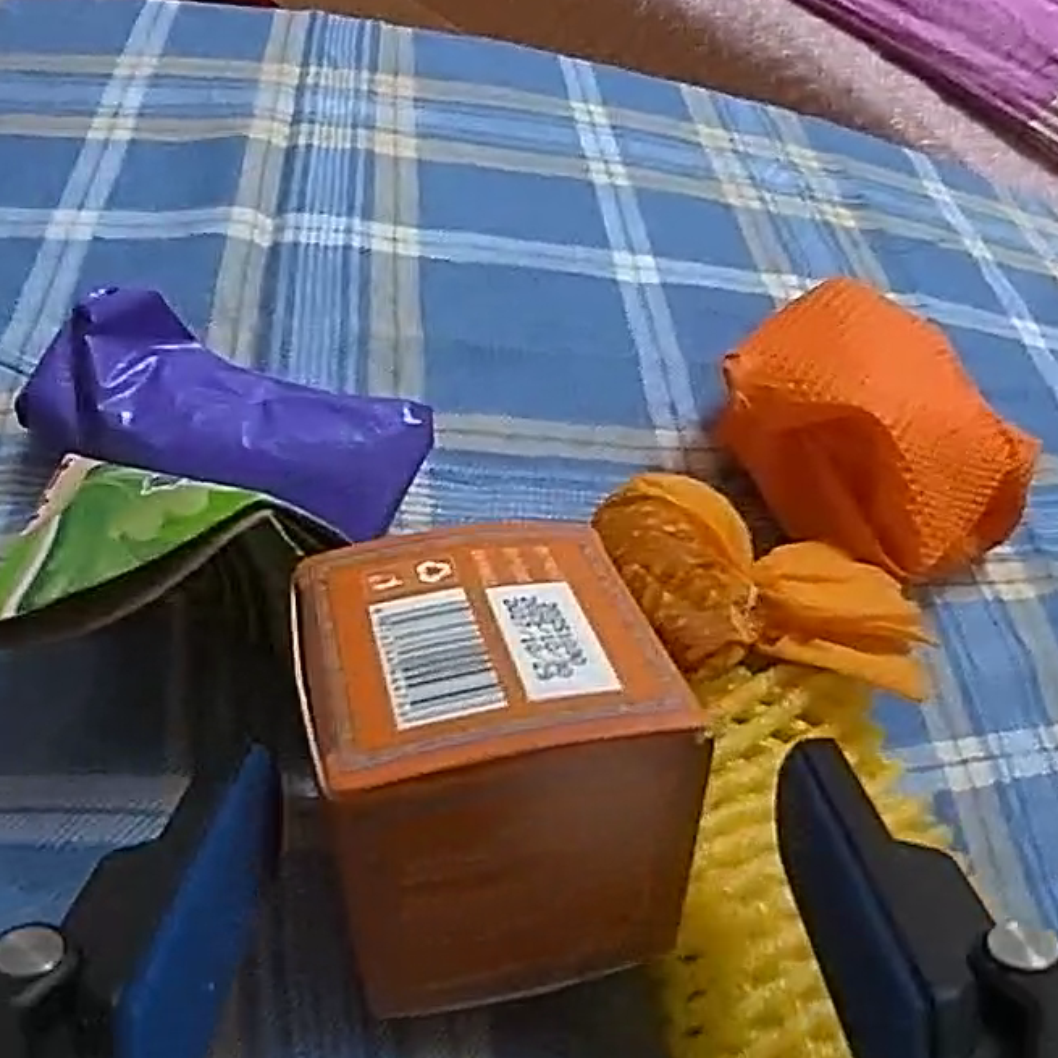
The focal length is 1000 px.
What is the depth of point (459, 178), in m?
0.278
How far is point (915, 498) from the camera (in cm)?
19.4
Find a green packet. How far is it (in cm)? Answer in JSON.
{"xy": [109, 541], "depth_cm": 12.8}
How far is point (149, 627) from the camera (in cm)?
16.6
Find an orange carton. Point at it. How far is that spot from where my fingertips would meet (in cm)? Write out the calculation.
Where the fingertips would meet: pixel (539, 757), depth ≈ 13.1 cm
Orange carton: pixel (512, 745), depth ≈ 10.3 cm
Ahead = object depth - fingertip depth = 10.3 - 13.1 = -2.8 cm
Right of the fingertips ≈ -0.3 cm
Down from the fingertips ≈ -0.9 cm
Straight-line distance = √(ahead² + right² + down²) = √((-2.8)² + (-0.3)² + (-0.9)²) = 3.0 cm
